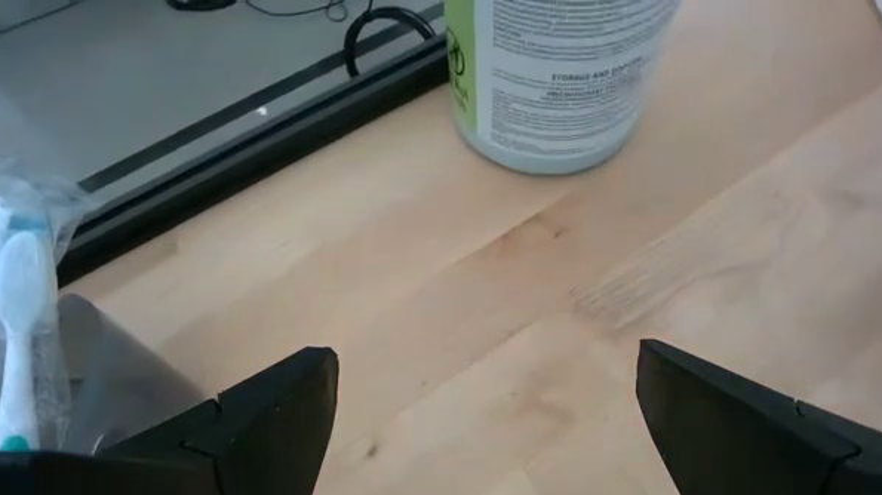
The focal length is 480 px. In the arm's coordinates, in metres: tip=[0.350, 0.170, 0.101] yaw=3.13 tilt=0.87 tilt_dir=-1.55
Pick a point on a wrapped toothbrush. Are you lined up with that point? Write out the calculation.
Wrapped toothbrush: pixel (14, 311)
Going straight down, the gripper lands at: (474, 441)
Offset right in the image ≈ -0.152 m
Offset up in the image ≈ 0.028 m
Image right, in the arm's axes = (cos(yaw), sin(yaw)) = (cos(3.13), sin(3.13)) = (-1.000, 0.012)
Image up, in the arm's axes = (-sin(yaw), cos(yaw)) = (-0.012, -1.000)
Move = offset right × image right + offset up × image up = -0.152 × (-1.000, 0.012) + 0.028 × (-0.012, -1.000) = (0.152, -0.030) m
Goal = tip + move = (0.350, 0.170) + (0.152, -0.030) = (0.502, 0.140) m
Length of the move = √(0.152² + (-0.030)²) = 0.155 m
Lined up (within 0.02 m)? 0.155 ≥ 0.02, so no
